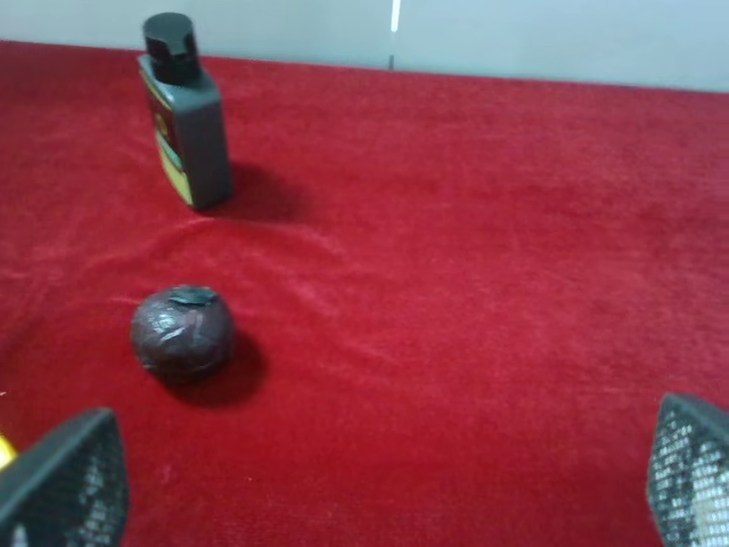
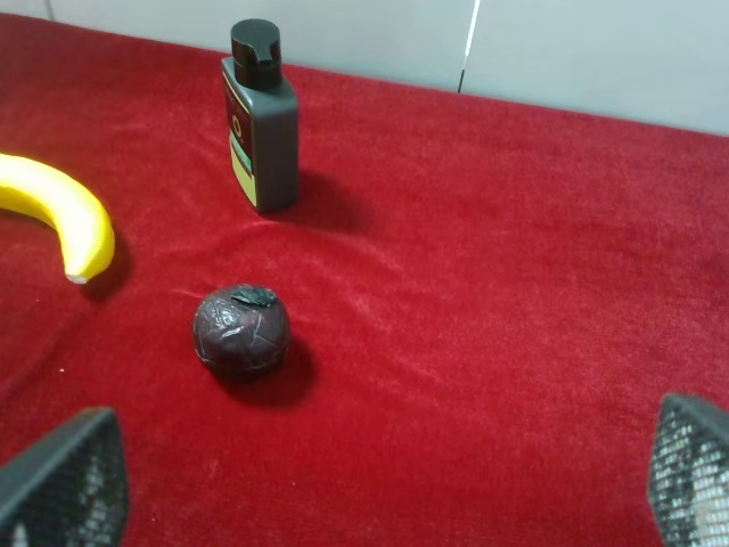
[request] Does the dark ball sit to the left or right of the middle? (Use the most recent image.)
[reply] Left
